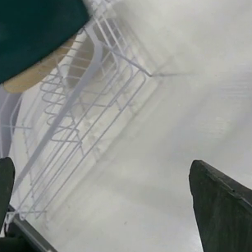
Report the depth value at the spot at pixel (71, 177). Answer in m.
Roughly 0.585 meters
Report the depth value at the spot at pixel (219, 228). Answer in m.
Roughly 0.107 meters
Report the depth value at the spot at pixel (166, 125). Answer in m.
Roughly 0.422 meters
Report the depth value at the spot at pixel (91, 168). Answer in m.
Roughly 0.540 meters
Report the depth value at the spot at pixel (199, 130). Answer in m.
Roughly 0.377 meters
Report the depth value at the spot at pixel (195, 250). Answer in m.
Roughly 0.348 meters
